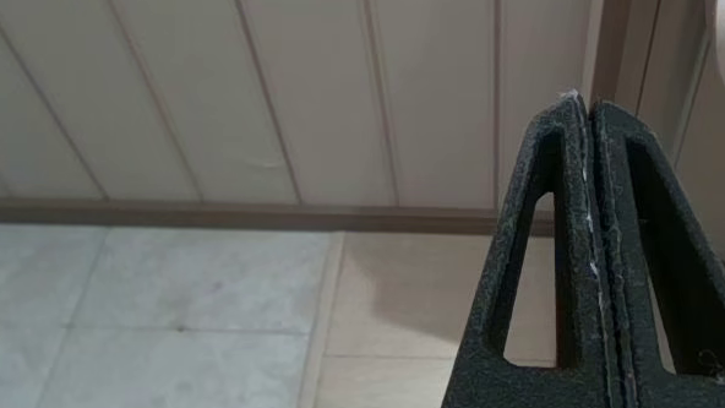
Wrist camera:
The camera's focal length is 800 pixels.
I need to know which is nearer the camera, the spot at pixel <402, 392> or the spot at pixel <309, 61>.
the spot at pixel <309, 61>
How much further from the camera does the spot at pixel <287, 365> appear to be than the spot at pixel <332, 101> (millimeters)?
184 mm
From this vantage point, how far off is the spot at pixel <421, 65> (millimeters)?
940 mm
